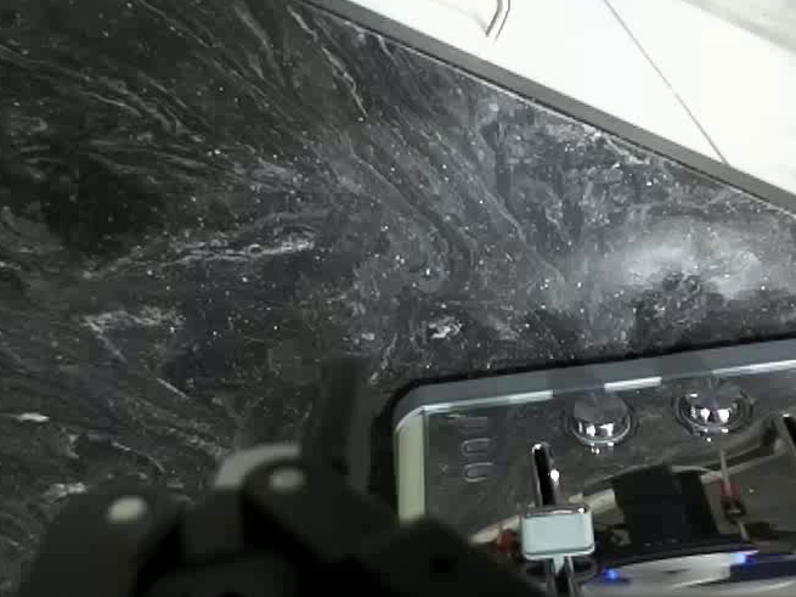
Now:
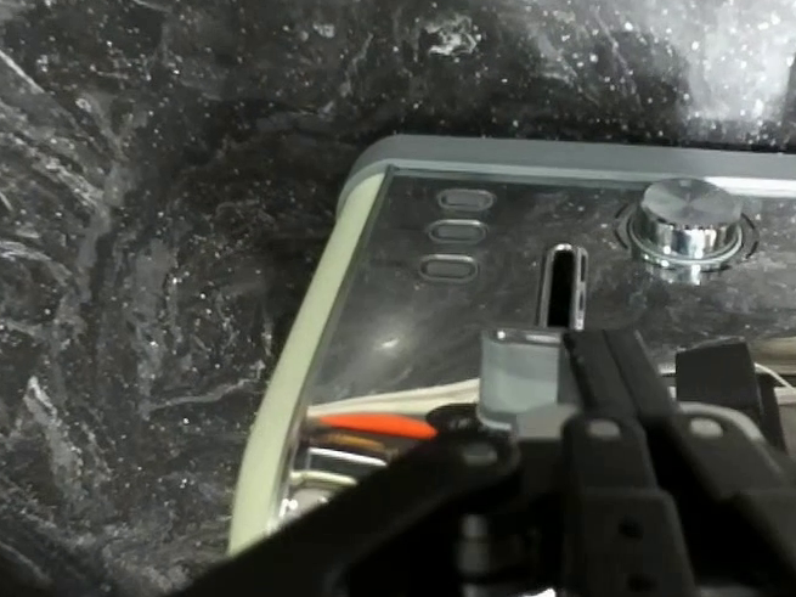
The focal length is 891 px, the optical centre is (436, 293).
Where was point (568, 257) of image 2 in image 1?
[541, 451]
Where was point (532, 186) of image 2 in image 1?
[508, 405]
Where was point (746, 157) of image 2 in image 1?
[624, 365]
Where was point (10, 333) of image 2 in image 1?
hidden
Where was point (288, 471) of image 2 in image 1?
out of view
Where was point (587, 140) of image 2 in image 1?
[531, 367]
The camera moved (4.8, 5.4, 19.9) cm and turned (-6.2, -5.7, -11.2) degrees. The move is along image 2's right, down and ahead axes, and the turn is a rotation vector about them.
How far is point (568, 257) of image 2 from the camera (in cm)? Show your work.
In image 1: (541, 451)
Lens distortion: small
With the camera's turn undone = (541, 451) rotated by (6.2, 5.7, 11.2) degrees = (606, 381)
Shift in y = 381 − 257 = 124 px
Pixels from centre = 381 − 293 = 88 px
Depth = (focal length × move down − pixels from centre × move ahead) ÷ shift = (891 × 5.4 − 88 × 19.9) ÷ 124 = (4811.4 − 1751.2) ÷ 124 = 3060.2 ÷ 124 = 24.7 cm
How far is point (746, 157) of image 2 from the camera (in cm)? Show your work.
In image 1: (624, 365)
Lens distortion: small
With the camera's turn undone = (624, 365) rotated by (6.2, 5.7, 11.2) degrees = (709, 314)
Shift in y = 314 − 157 = 157 px
Pixels from centre = 314 − 293 = 21 px
Depth = (focal length × move down − pixels from centre × move ahead) ÷ shift = (891 × 5.4 − 21 × 19.9) ÷ 157 = (4811.4 − 417.9) ÷ 157 = 4393.5 ÷ 157 = 28.0 cm
